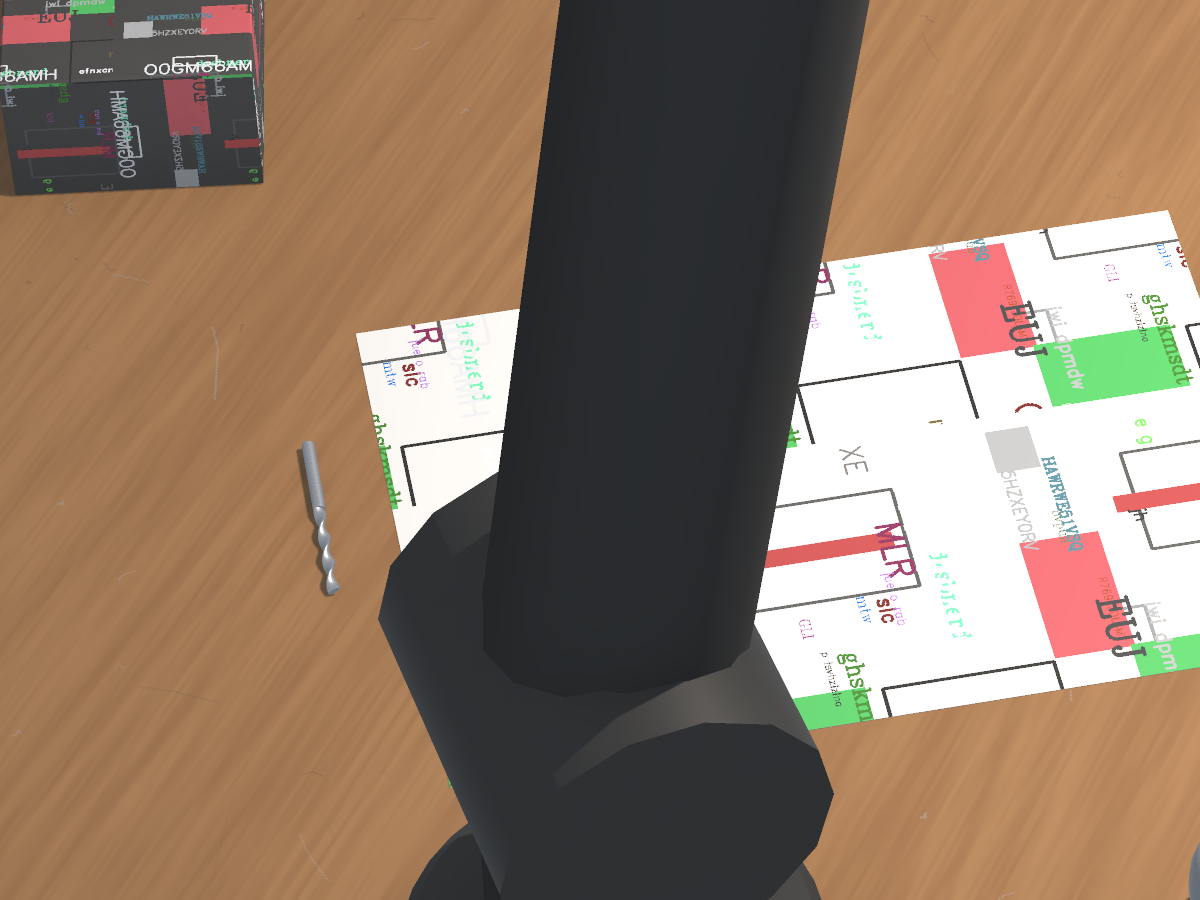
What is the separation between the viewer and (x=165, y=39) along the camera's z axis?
1891mm

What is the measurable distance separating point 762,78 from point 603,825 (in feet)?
0.88

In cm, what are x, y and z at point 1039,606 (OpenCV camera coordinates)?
(14.8, 5.3, 177.4)

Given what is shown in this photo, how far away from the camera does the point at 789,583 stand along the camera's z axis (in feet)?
5.85

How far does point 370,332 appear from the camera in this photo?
1.87m

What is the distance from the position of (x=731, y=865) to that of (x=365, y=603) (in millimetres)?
278

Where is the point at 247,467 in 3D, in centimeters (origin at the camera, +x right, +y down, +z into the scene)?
(-12.3, 0.6, 182.7)

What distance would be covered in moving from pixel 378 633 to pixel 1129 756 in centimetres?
25.6

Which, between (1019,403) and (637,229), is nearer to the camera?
(637,229)

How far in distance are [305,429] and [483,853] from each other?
0.35 meters

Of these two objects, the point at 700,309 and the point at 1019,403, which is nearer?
the point at 700,309

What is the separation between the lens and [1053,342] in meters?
1.85

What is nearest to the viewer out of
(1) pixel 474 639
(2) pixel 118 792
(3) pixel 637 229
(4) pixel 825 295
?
(3) pixel 637 229

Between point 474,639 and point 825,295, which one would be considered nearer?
point 474,639

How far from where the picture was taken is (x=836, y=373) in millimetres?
1848

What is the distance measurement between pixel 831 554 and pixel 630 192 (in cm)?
44.4

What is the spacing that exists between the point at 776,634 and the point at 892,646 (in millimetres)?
39

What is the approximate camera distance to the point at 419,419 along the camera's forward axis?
1840 mm

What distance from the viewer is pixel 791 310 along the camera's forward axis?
1.41 meters

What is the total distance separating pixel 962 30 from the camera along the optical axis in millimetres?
1964

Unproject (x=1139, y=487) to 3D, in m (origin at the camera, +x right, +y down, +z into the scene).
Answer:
(0.186, 0.013, 1.808)

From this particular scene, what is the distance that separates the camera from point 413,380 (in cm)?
185.2

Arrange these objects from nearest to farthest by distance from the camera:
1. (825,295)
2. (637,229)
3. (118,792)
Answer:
1. (637,229)
2. (118,792)
3. (825,295)
